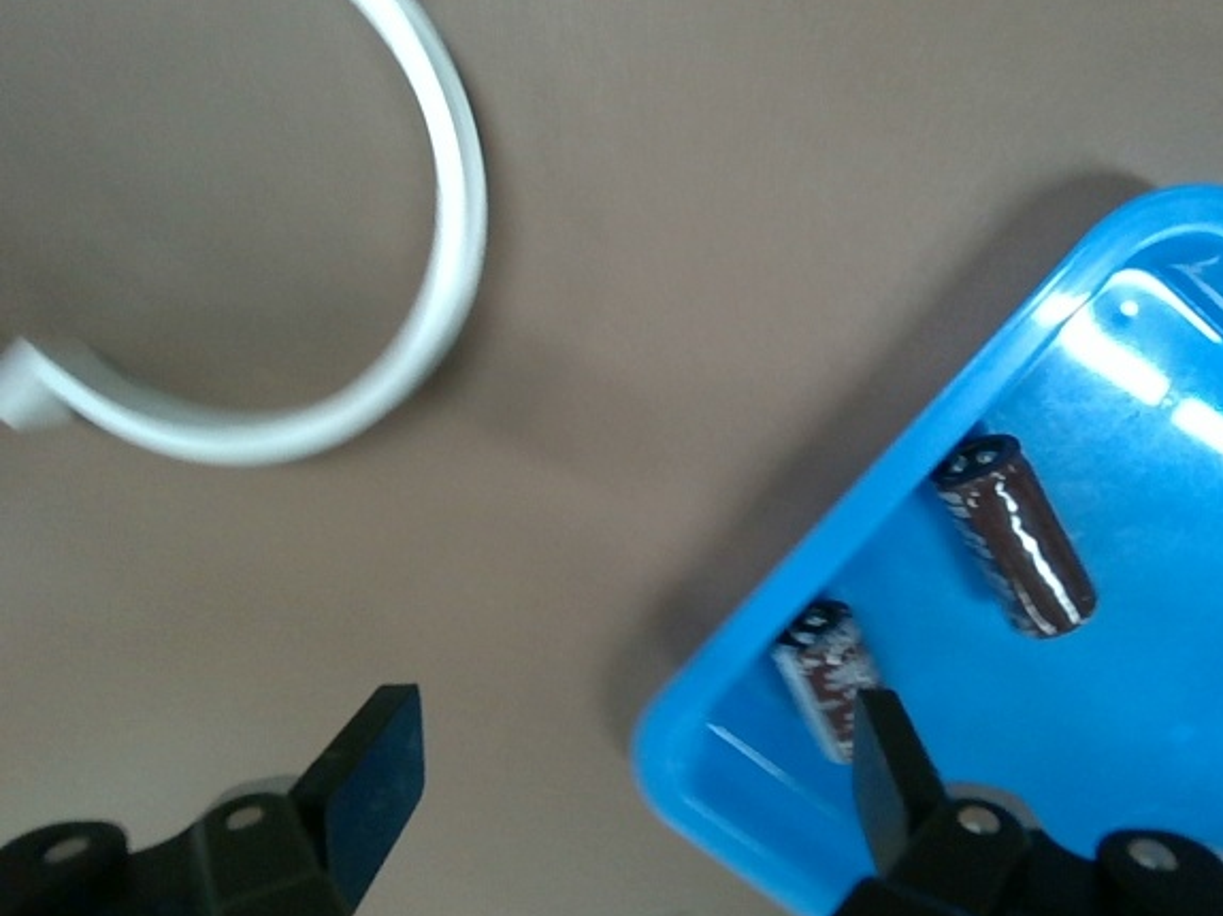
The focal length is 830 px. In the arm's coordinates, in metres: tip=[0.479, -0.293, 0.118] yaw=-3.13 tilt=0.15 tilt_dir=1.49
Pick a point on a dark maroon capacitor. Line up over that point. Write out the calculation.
Dark maroon capacitor: pixel (987, 484)
Spot straight below the gripper: (663, 526)
Error right in the picture ≈ 0.101 m
Error up in the picture ≈ 0.022 m
Picture right, in the arm's axes = (cos(yaw), sin(yaw)) = (cos(-3.13), sin(-3.13)) = (-1.000, -0.012)
Picture up, in the arm's axes = (-sin(yaw), cos(yaw)) = (0.012, -1.000)
Move = error right × picture right + error up × picture up = 0.101 × (-1.000, -0.012) + 0.022 × (0.012, -1.000) = (-0.101, -0.023) m
Target = tip + move = (0.479, -0.293) + (-0.101, -0.023) = (0.378, -0.316) m
Length of the move = √((-0.101)² + (-0.023)²) = 0.104 m
Lined up already (within 0.02 m)? 0.104 ≥ 0.02, so no
